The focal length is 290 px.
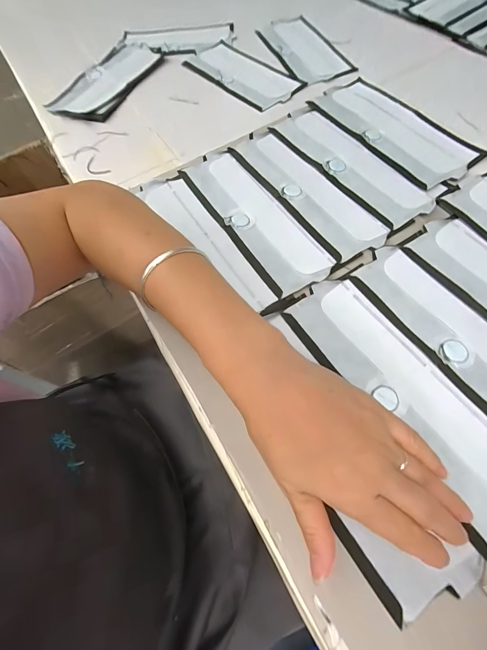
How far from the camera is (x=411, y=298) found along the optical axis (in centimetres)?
29.3

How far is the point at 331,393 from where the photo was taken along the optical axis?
18.6cm

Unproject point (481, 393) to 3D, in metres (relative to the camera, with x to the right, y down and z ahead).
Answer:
(0.201, 0.057, 0.248)

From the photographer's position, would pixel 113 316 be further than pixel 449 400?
Yes

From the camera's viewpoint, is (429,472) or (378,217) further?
(378,217)

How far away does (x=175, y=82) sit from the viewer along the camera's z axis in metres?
0.534

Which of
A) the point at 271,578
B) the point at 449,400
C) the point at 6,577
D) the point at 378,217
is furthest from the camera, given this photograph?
the point at 271,578

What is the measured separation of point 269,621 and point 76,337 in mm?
494

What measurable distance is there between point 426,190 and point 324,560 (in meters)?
0.386

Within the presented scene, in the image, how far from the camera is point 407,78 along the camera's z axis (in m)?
0.496

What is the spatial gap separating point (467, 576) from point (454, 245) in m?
0.288

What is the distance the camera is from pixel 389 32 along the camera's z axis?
1.523 ft

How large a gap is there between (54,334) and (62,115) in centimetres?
37.2

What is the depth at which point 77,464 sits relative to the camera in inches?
9.13

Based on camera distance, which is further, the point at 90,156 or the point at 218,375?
the point at 90,156

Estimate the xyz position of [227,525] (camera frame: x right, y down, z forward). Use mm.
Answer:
(-22, 280, 411)

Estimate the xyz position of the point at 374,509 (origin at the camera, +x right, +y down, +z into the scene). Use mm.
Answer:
(76, 107, 171)

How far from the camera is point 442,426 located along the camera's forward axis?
0.236 m

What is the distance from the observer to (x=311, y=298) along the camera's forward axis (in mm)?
299

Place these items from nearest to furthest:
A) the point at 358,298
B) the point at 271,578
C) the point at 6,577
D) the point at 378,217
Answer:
the point at 6,577, the point at 358,298, the point at 378,217, the point at 271,578

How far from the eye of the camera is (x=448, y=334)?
0.888ft

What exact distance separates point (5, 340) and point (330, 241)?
0.458 m

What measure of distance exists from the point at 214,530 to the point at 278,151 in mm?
520
